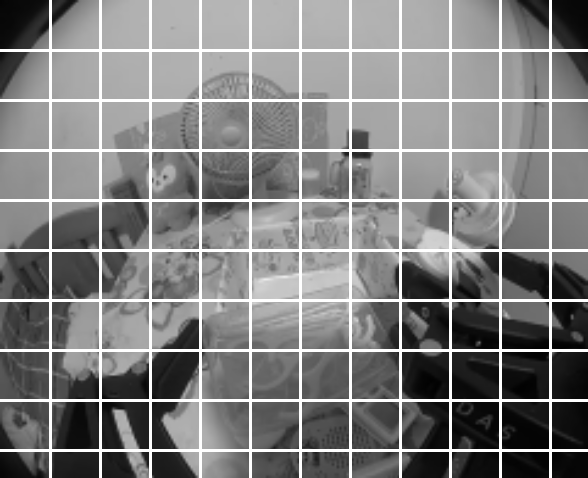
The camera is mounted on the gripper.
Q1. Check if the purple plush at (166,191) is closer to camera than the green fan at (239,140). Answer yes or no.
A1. no

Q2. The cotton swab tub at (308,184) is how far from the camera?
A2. 0.557 meters

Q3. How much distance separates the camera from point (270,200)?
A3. 0.545 meters

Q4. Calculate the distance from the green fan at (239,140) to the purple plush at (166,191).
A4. 0.257 meters

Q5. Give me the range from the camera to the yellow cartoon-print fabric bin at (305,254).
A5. 0.338 meters

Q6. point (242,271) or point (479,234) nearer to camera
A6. point (242,271)

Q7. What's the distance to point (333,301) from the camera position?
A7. 0.122 meters

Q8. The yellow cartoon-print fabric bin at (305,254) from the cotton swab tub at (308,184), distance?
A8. 0.285 meters

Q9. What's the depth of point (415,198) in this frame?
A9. 0.753 meters

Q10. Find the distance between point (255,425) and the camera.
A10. 0.081 meters

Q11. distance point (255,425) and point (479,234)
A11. 0.819 meters

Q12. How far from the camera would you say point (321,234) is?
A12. 0.323 meters

